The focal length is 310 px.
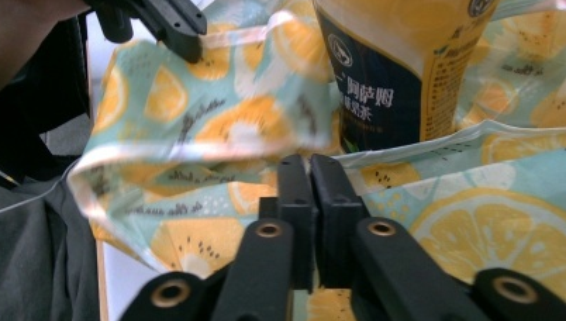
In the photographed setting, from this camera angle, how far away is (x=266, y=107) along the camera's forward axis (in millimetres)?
141

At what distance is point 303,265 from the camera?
7.7cm

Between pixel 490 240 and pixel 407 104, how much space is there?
2.03 inches

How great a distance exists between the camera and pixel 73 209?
0.289m

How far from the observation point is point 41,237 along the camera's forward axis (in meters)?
0.267

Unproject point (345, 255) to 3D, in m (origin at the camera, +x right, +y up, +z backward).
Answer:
(0.016, -0.024, -0.077)

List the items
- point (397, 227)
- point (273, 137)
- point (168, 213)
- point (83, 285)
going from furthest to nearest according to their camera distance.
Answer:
point (83, 285) > point (273, 137) > point (168, 213) > point (397, 227)

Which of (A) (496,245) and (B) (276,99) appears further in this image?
(B) (276,99)

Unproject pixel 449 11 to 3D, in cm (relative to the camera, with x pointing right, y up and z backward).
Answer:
(4.4, 3.9, -8.1)

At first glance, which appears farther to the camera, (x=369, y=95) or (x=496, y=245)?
(x=369, y=95)

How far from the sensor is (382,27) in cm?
8.7

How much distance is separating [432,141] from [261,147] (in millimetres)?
75

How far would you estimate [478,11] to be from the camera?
8.3cm

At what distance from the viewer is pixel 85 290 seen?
236mm

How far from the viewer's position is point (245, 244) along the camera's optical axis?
0.063 m

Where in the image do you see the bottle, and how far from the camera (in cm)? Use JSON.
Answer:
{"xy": [396, 58], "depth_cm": 9.5}

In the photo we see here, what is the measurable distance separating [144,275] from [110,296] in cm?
2.4
